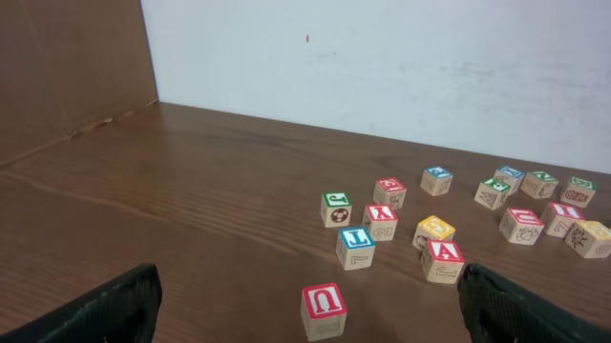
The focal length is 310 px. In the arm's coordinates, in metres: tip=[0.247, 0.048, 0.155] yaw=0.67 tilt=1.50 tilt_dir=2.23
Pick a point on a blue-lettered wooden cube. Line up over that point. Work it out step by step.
Blue-lettered wooden cube: pixel (355, 247)
Going straight down, the gripper lands: below the image
Error right in the image ≈ 0.057 m
Error up in the image ≈ 0.159 m
Image right, in the arm's axes = (cos(yaw), sin(yaw)) = (cos(0.67), sin(0.67)) = (0.784, 0.621)
Image up, in the arm's axes = (-sin(yaw), cos(yaw)) = (-0.621, 0.784)
Move = error right × image right + error up × image up = 0.057 × (0.784, 0.621) + 0.159 × (-0.621, 0.784) = (-0.054, 0.160) m
Goal = tip + move = (0.247, 0.048) + (-0.054, 0.160) = (0.193, 0.208) m
Distance to move = √((-0.054)² + 0.160²) = 0.169 m
Lined up before the move (within 0.02 m)? 0.169 ≥ 0.02, so no
